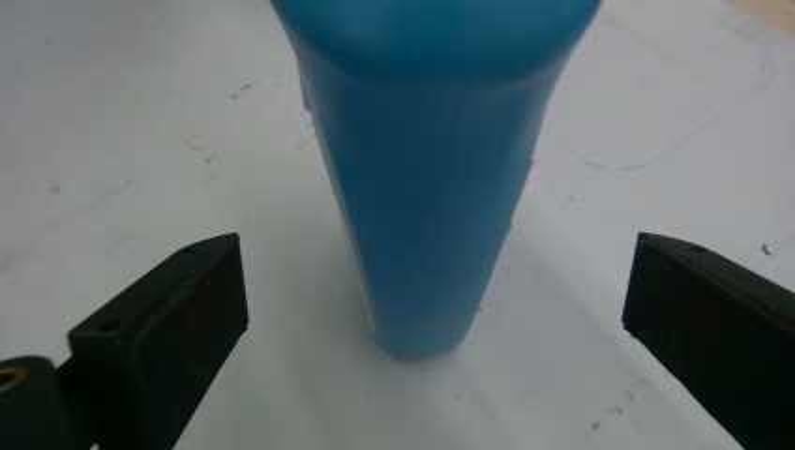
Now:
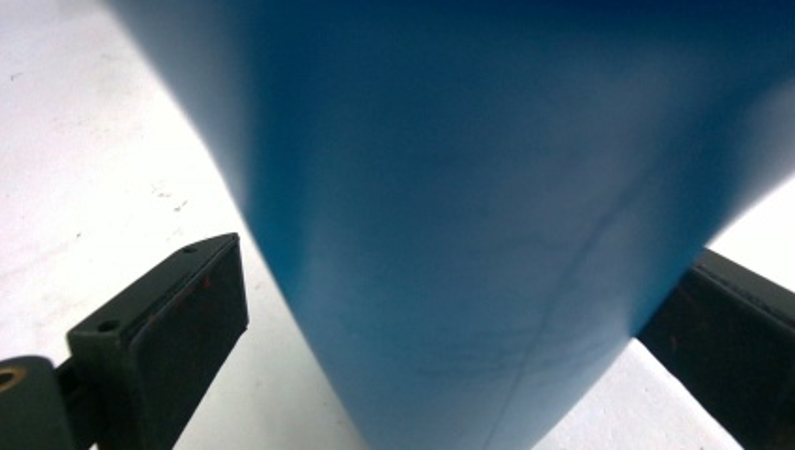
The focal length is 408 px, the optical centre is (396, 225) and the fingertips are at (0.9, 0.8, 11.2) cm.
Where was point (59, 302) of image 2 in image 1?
[120, 234]
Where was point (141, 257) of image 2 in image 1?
[182, 199]
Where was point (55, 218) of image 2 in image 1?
[106, 167]
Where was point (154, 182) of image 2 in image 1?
[187, 138]
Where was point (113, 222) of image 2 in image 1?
[156, 170]
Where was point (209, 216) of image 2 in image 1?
[236, 166]
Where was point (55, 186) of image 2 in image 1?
[102, 140]
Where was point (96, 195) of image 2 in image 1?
[138, 148]
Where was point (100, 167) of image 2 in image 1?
[139, 124]
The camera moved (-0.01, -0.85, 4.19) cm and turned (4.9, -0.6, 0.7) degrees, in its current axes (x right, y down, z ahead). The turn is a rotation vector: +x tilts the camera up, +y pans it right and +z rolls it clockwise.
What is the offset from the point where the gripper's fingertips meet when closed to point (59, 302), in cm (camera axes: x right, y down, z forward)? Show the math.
Match in image 1: (120, 234)
Lens distortion: small
With the camera's turn undone = (120, 234) rotated by (-4.9, 0.6, -0.7) degrees = (125, 272)
Shift in x = 125 - 59 = 66 px
Pixels from centre = 125 - 396 = -271 px
Depth = (focal length · move right - pixels from centre · move ahead) / shift = (408 · (-0.01) - (-271) · 4.19) / 66 = (-4.08 - (-1135.49)) / 66 = 1131.41 / 66 = 17.1 cm
Right of the camera = (x - centre x) · depth / focal length = (59 - 396) · 17.1 / 408 = -14.1 cm
Down from the camera = (y - centre y) · depth / focal length = (302 - 225) · 17.1 / 408 = 3.2 cm
From the fingertips = (right, down, depth) - fingertips = (-14.1, 3.2, 17.1) - (0.9, 0.8, 11.2) = (-15.0, 2.4, 5.9) cm
Would closing now pinch that exact spot? no
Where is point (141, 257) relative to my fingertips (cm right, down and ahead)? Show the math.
Match in image 1: (182, 199)
Lens distortion: small
With the camera's turn undone = (182, 199) rotated by (-4.9, 0.6, -0.7) degrees = (188, 237)
Shift in x = 188 - 141 = 47 px
Pixels from centre = 188 - 396 = -208 px
Depth = (focal length · move right - pixels from centre · move ahead) / shift = (408 · (-0.01) - (-208) · 4.19) / 47 = (-4.08 - (-871.52)) / 47 = 867.44 / 47 = 18.5 cm
Right of the camera = (x - centre x) · depth / focal length = (141 - 396) · 18.5 / 408 = -11.6 cm
Down from the camera = (y - centre y) · depth / focal length = (257 - 225) · 18.5 / 408 = 1.5 cm
From the fingertips = (right, down, depth) - fingertips = (-11.6, 1.5, 18.5) - (0.9, 0.8, 11.2) = (-12.5, 0.7, 7.3) cm
Would closing now pinch that exact spot? no
